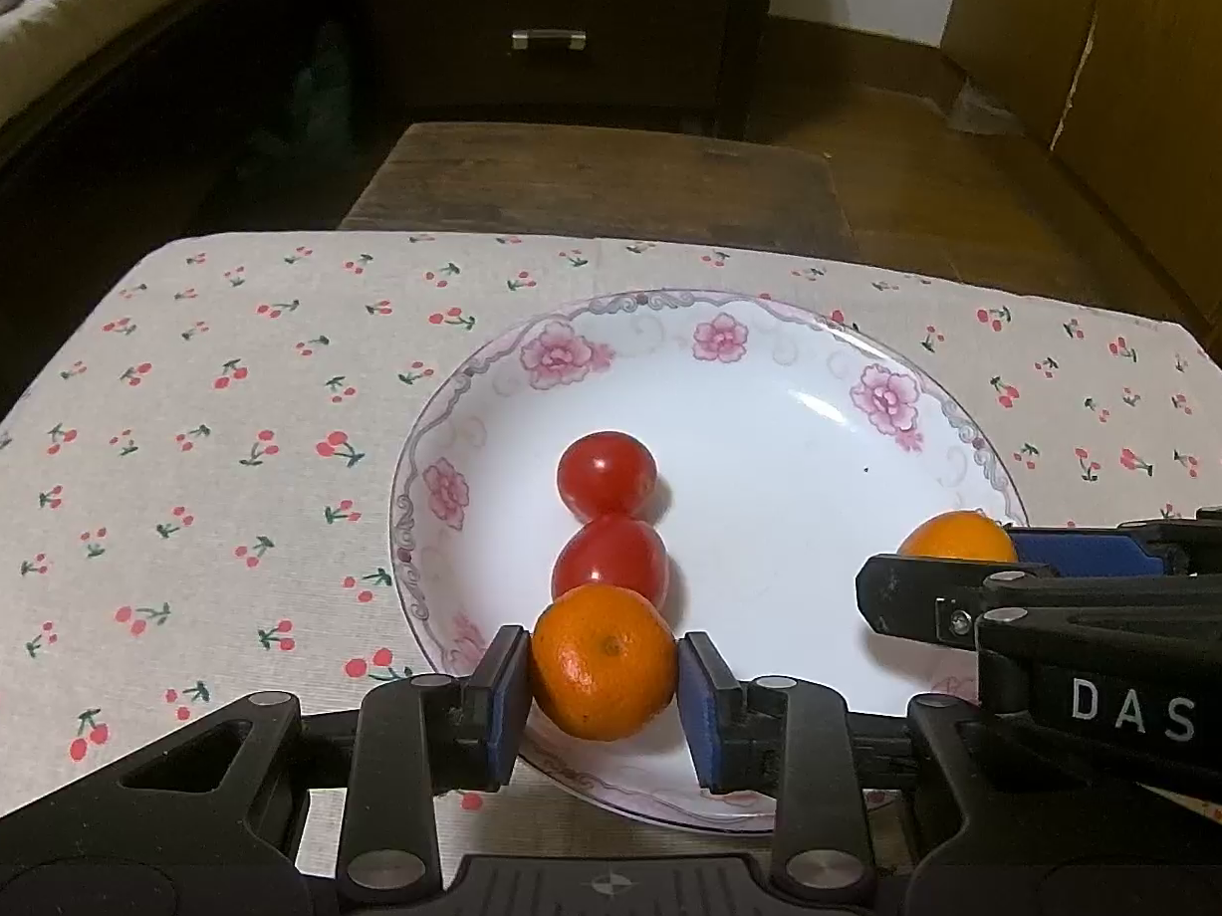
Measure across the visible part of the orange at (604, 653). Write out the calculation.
True size ≈ 3.3 cm
Edges: (604, 584), (604, 740)
Size in pixels = 740 - 584 = 156 px
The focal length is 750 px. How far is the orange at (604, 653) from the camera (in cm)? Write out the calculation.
Depth = focal length × true size / size in pixels = 750 × 3.3 / 156 = 15.9 cm
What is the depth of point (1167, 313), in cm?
71.0
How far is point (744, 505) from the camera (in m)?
0.239
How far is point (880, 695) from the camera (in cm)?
19.4
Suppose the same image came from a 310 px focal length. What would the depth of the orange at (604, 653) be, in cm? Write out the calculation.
Depth = focal length × true size / size in pixels = 310 × 3.3 / 156 = 6.6 cm
